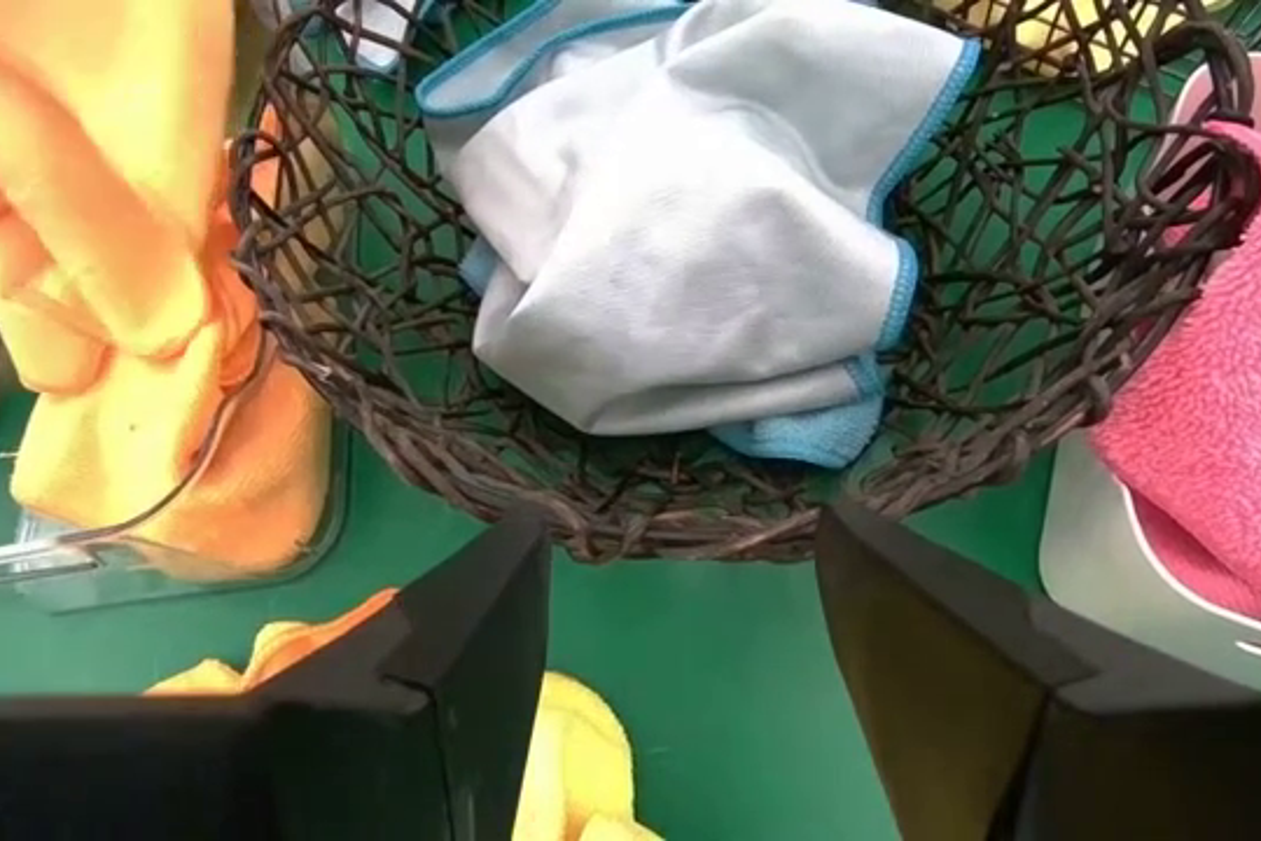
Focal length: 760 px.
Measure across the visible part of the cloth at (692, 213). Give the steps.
Physical span: about 17.5 cm
Edge pixels: (448, 179), (904, 243)
Span in pixels = sqrt((904 - 448)^2 + (243 - 179)^2) = 460 px
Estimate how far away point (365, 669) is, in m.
0.061
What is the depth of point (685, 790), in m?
0.256
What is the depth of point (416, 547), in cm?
30.2
